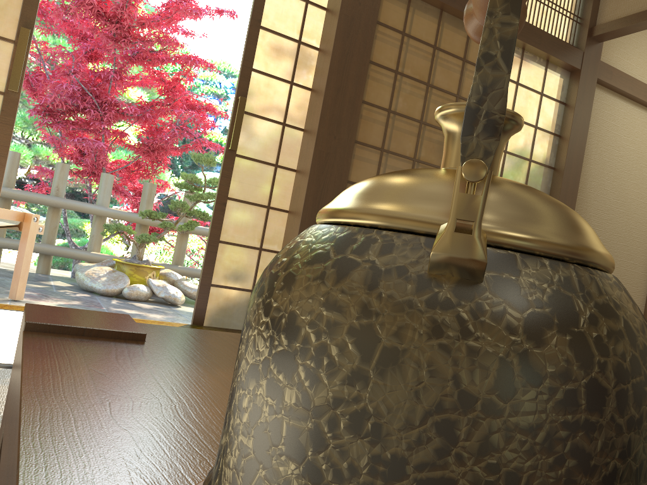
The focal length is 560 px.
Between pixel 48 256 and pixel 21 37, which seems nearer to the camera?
pixel 21 37

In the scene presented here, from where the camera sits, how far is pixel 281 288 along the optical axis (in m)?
0.20

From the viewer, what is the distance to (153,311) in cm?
402

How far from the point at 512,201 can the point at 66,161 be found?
9153mm

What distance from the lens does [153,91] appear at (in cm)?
893

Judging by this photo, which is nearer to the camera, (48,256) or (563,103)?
(563,103)

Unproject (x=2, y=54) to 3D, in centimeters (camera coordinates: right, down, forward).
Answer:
(-150, -88, 263)

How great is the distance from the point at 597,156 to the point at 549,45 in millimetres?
1005

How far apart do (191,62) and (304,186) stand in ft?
10.7

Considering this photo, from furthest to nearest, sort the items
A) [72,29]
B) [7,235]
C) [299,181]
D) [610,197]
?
[7,235], [72,29], [610,197], [299,181]

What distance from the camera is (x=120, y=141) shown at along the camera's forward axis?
20.7ft

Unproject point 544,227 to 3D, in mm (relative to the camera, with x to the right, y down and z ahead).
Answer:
(76, -5, 193)

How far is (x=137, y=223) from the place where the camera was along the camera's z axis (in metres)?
5.48

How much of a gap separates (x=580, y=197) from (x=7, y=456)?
4.58 meters

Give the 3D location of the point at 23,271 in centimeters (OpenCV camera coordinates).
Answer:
(-182, 18, 340)

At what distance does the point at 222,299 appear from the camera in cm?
320

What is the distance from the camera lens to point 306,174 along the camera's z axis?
10.5 feet

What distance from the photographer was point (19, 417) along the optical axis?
14.1 inches

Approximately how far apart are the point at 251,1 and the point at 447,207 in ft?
33.6

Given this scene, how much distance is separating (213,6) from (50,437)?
9.94 meters

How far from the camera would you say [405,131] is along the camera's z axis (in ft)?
11.8

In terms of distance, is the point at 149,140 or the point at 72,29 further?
the point at 72,29

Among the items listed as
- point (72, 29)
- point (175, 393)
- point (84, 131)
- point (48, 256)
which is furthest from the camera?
point (72, 29)
